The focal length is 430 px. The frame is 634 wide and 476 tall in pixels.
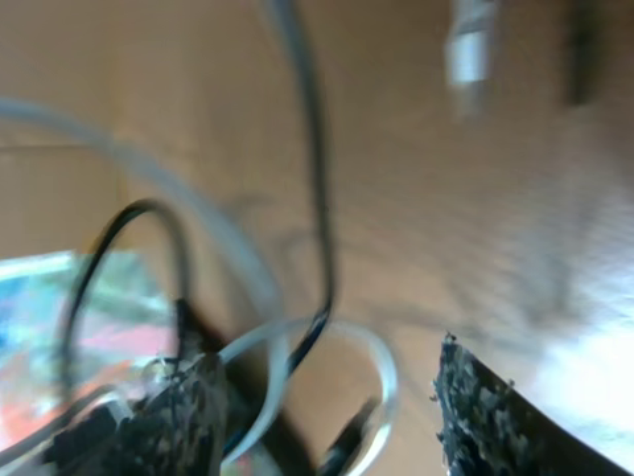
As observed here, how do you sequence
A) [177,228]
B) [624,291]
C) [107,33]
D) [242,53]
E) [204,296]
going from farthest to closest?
[107,33] → [177,228] → [204,296] → [242,53] → [624,291]

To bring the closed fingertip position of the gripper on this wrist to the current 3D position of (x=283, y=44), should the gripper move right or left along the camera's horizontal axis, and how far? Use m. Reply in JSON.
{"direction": "left", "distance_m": 0.023}

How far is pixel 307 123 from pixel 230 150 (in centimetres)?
12.6

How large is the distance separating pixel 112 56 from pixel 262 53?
0.515 metres

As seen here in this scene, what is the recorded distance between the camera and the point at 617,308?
0.476 ft

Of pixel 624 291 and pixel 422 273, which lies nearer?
pixel 624 291

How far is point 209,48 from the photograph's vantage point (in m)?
0.390

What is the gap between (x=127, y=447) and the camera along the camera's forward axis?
5.7 centimetres

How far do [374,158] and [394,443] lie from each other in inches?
6.64

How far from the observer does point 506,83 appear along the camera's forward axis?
166 millimetres

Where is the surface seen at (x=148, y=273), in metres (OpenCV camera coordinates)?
(-0.285, 0.059, 0.728)

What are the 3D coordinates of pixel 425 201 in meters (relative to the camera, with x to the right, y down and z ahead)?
(0.053, -0.018, 0.208)

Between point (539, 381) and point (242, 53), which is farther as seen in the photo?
point (242, 53)

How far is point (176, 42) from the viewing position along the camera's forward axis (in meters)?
0.455

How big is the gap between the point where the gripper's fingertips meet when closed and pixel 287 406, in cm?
29.6

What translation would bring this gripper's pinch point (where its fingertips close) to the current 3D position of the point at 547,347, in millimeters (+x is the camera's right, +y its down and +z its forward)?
(90, 9, 73)

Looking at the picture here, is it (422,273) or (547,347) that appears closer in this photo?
(547,347)

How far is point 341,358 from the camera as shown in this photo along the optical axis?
288 mm

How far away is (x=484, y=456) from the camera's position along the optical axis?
67 mm

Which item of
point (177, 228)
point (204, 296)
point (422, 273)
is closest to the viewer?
point (422, 273)

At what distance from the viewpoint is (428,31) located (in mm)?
192

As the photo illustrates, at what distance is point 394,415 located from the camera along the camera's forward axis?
25.2cm

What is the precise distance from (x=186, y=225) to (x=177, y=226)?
1.47 inches

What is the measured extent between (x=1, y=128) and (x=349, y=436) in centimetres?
71.4

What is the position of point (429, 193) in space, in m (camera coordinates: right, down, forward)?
(0.054, -0.021, 0.205)

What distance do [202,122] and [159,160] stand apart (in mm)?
173

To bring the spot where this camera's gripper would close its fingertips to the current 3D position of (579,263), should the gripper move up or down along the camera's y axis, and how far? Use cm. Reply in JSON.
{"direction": "up", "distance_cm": 2.5}
